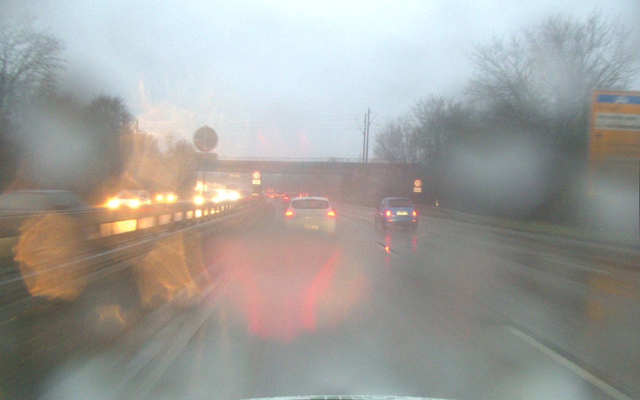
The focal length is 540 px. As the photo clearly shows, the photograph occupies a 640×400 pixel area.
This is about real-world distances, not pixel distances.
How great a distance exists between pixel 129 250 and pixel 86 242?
3.23ft

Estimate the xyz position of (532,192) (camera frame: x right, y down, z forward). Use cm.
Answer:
(873, -16, 2265)

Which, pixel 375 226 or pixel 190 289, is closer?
pixel 190 289

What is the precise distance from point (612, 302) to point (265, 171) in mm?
33932

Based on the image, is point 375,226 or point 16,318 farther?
point 375,226

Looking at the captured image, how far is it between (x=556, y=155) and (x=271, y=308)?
18530 mm

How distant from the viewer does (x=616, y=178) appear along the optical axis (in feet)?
71.3

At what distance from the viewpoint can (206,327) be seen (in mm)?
6294

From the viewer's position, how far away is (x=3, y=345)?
16.0 ft

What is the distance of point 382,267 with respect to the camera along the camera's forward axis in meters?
23.6

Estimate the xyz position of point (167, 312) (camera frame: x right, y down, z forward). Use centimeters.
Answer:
(-203, 141, 691)

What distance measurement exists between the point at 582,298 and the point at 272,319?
18972 millimetres

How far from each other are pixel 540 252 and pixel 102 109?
54.0 meters

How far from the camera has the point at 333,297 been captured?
53.2 feet

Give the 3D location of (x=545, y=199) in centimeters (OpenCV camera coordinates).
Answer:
(886, 11, 2170)

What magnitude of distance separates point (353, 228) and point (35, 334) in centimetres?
1161

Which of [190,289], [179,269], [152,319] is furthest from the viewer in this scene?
[179,269]

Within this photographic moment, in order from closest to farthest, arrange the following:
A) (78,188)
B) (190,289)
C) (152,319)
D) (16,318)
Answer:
(16,318)
(152,319)
(190,289)
(78,188)

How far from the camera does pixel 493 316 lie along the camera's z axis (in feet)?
23.5

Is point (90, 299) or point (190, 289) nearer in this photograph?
point (90, 299)

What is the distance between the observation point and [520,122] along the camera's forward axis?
22707 millimetres

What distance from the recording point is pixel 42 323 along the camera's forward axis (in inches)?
228

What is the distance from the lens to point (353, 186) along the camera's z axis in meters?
16.3
